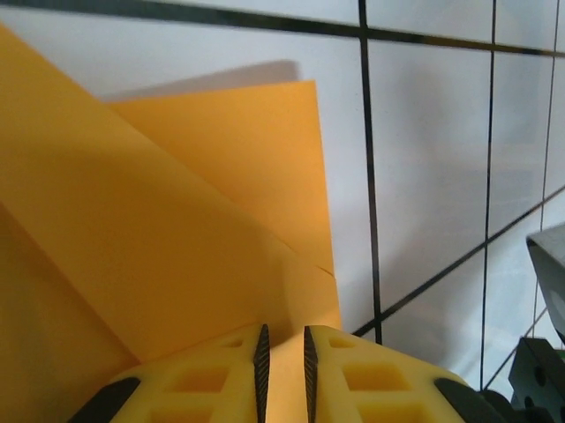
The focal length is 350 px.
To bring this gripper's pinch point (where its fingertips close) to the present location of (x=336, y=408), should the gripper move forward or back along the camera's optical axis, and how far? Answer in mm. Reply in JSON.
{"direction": "back", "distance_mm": 37}

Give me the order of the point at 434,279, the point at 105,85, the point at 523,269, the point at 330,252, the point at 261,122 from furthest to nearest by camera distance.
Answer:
the point at 523,269 > the point at 434,279 > the point at 330,252 > the point at 261,122 > the point at 105,85

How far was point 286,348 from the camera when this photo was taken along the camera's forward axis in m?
0.098

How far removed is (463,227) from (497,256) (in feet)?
0.180

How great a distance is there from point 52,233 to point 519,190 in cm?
24.5

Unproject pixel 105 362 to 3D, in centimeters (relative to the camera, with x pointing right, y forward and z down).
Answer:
(-3.5, 6.9, 3.0)

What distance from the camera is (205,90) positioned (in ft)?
0.252

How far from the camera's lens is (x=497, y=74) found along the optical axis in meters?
0.173

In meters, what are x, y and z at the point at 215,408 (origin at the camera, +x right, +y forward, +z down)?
(-0.011, 0.057, 0.032)

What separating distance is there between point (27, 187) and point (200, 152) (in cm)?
3.2

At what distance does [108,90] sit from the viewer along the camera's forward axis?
0.212 ft

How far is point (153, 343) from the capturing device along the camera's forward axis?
7.3cm

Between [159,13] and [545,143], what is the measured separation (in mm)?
265

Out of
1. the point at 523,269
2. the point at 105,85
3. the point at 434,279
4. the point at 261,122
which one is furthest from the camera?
the point at 523,269

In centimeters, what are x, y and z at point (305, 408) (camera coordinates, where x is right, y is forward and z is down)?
(0.7, 10.6, 5.9)

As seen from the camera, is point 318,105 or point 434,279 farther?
point 434,279

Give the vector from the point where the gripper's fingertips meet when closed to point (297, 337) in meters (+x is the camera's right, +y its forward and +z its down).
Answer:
(0.003, 0.007, 0.002)

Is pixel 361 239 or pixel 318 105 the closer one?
pixel 318 105

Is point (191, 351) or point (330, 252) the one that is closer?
point (191, 351)

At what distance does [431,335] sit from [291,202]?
0.368 feet

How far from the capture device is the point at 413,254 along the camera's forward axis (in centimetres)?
14.2

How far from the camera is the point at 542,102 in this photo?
223 mm

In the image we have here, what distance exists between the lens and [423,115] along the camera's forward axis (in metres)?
0.134

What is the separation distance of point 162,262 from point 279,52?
2.31 inches

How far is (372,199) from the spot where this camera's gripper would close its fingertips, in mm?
56

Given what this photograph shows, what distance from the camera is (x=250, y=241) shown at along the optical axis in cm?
8.6

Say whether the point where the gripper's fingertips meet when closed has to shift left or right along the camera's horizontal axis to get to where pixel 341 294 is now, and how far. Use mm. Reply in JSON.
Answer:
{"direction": "right", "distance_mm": 19}
